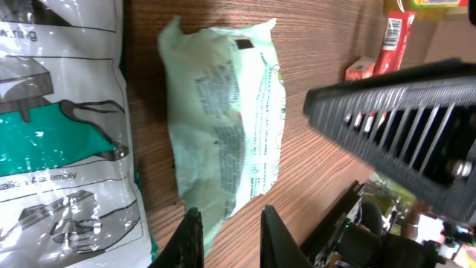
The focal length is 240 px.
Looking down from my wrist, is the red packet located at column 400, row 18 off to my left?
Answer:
no
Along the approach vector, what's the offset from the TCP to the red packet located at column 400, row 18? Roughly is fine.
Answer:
22 centimeters.
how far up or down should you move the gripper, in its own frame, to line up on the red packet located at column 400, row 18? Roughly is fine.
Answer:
Up: 7 centimeters.
